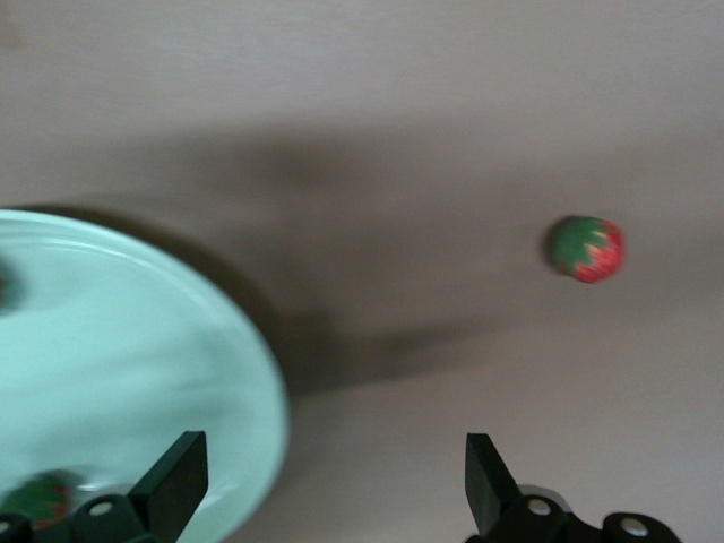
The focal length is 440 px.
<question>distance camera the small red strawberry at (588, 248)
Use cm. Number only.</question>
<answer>21.3</answer>
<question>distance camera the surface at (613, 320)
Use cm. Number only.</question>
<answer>25.0</answer>
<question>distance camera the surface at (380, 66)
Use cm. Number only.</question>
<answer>18.2</answer>
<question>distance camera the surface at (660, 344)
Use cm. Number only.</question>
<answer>26.3</answer>
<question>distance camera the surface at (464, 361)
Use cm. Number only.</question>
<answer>24.4</answer>
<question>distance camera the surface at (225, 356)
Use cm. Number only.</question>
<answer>21.0</answer>
